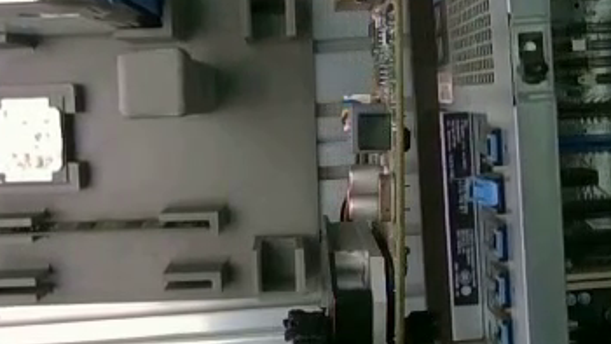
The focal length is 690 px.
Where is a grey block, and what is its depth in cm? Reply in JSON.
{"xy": [161, 84], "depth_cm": 28.7}
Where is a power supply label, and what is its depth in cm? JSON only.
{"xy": [459, 151], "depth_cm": 42.1}
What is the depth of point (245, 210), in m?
0.433
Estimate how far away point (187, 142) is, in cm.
43.1
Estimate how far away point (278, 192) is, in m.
0.433
